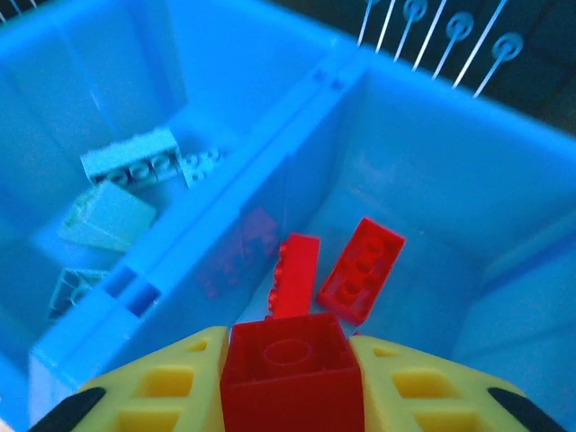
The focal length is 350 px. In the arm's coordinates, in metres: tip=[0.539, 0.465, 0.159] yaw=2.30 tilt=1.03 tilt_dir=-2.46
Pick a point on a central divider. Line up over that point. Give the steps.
Central divider: at (297, 118)
Spot straight below the gripper: (294, 350)
Gap right in the image ≈ 0.004 m
Gap up in the image ≈ 0.108 m
Image right, in the arm's axes = (cos(yaw), sin(yaw)) = (cos(2.30), sin(2.30)) = (-0.666, 0.746)
Image up, in the arm's axes = (-sin(yaw), cos(yaw)) = (-0.746, -0.666)
Move = gap right × image right + gap up × image up = 0.004 × (-0.666, 0.746) + 0.108 × (-0.746, -0.666) = (-0.083, -0.069) m
New position = tip + move = (0.539, 0.465) + (-0.083, -0.069) = (0.456, 0.396) m
Length of the move = √((-0.083)² + (-0.069)²) = 0.108 m
Lined up before the move (within 0.02 m)? 0.108 ≥ 0.02, so no
